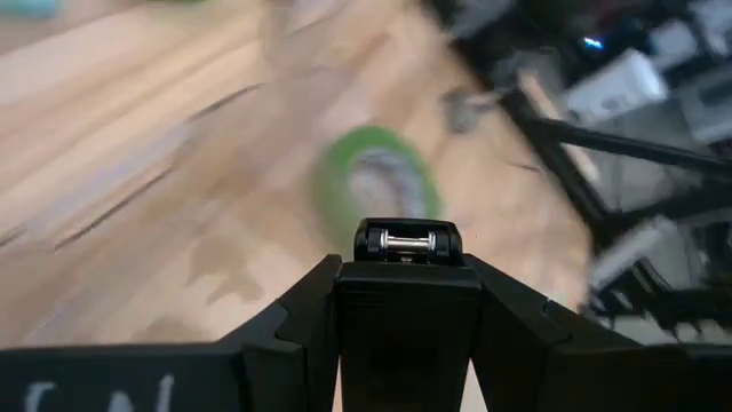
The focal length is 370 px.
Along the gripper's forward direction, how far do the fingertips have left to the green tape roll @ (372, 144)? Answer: 243 mm
